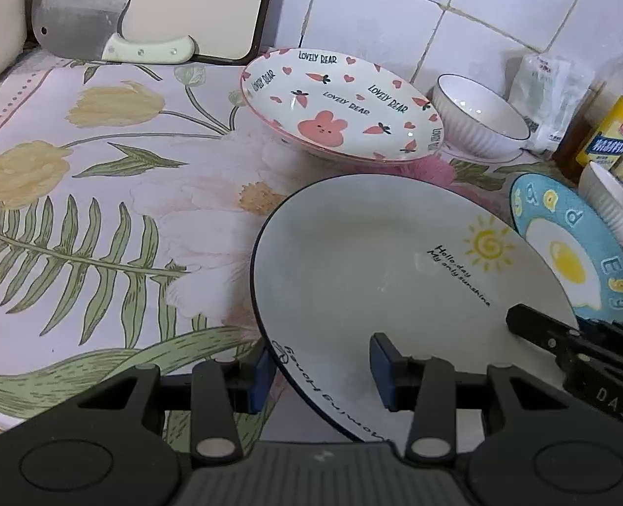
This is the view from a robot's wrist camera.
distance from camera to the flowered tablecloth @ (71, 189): 231 millimetres
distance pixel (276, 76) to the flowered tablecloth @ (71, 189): 229 millimetres
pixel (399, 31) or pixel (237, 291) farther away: pixel (399, 31)
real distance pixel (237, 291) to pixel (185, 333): 42 millimetres
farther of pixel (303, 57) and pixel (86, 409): pixel (303, 57)
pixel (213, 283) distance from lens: 218 millimetres
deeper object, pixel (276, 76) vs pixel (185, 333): pixel (276, 76)
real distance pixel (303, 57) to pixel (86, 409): 396 millimetres
